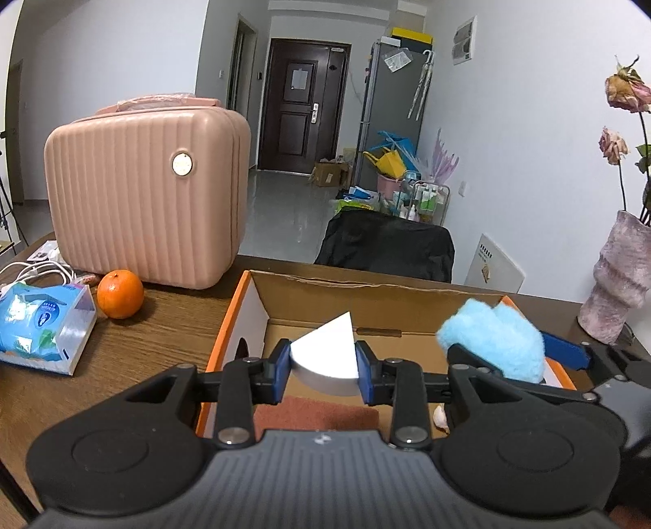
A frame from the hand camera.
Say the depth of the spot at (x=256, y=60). 127.1 in.
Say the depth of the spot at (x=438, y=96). 82.1 in.
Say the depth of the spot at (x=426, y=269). 43.9 in.
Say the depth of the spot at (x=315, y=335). 6.0 in.
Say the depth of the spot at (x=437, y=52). 80.4 in.
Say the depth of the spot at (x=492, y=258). 47.7 in.
